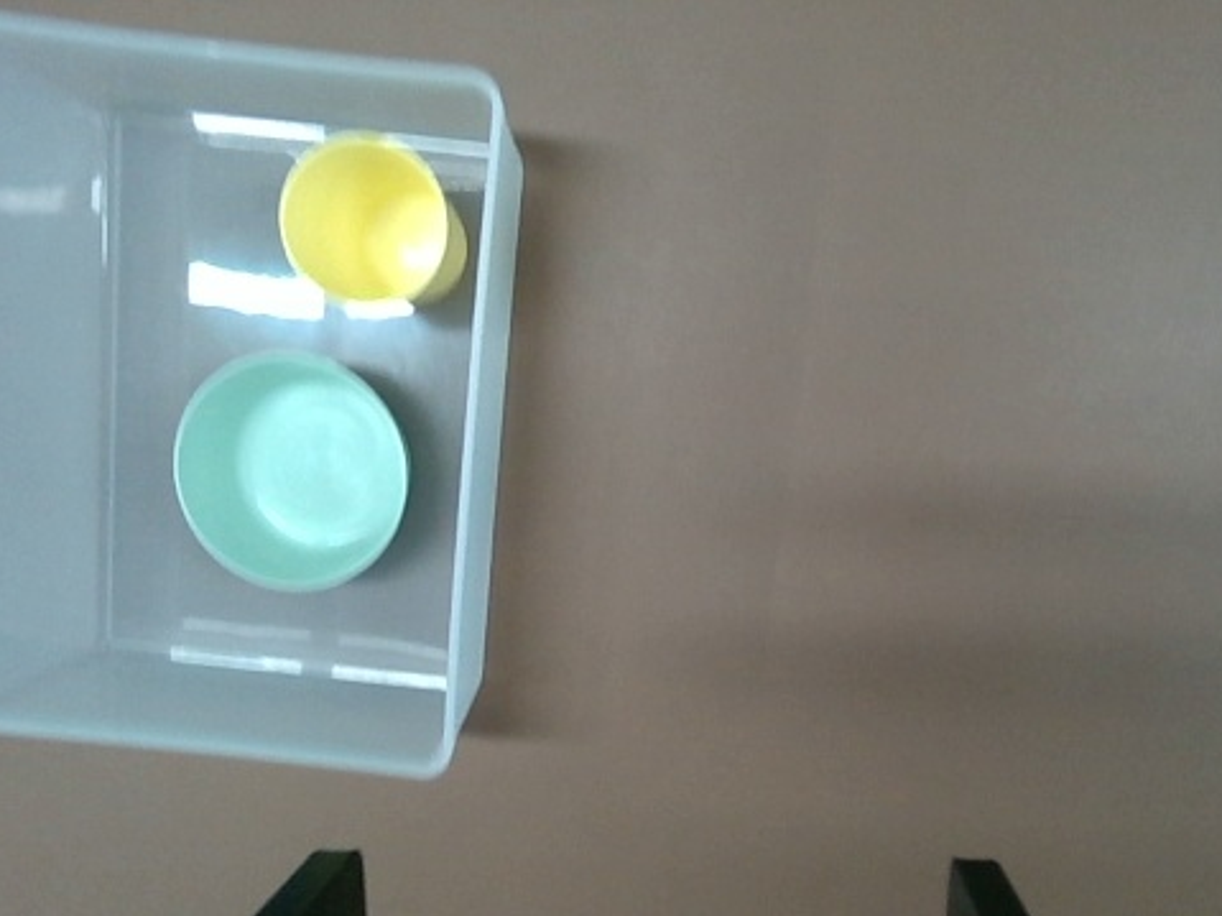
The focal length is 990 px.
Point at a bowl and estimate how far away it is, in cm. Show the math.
Location: (294, 473)
Edges: (292, 353), (292, 590)
Size in pixels = 590 − 353 = 237 px
Actual size ≈ 13.0 cm
Depth = focal length × actual size ÷ size in pixels = 990 × 13.0 ÷ 237 = 54.3 cm
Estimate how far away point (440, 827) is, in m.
0.584
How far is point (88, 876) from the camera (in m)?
0.587
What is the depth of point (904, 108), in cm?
52.4
